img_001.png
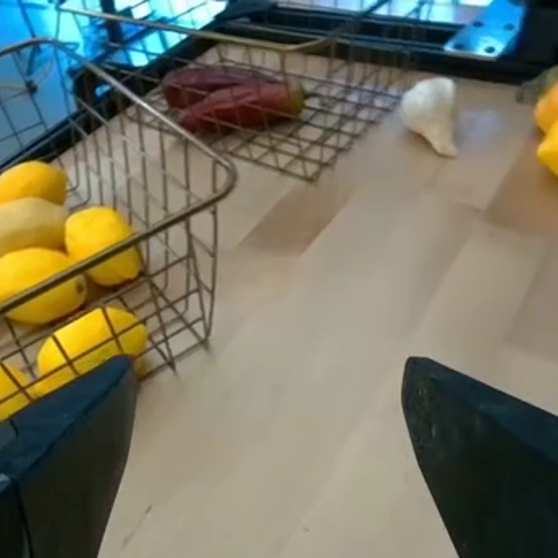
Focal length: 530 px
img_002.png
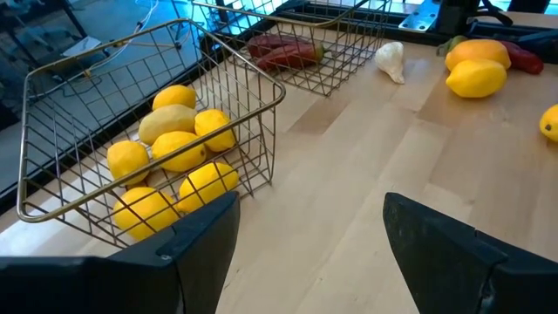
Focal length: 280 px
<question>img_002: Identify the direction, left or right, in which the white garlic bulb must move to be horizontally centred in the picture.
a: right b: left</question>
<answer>b</answer>
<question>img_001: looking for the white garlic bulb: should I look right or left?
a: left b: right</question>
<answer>b</answer>
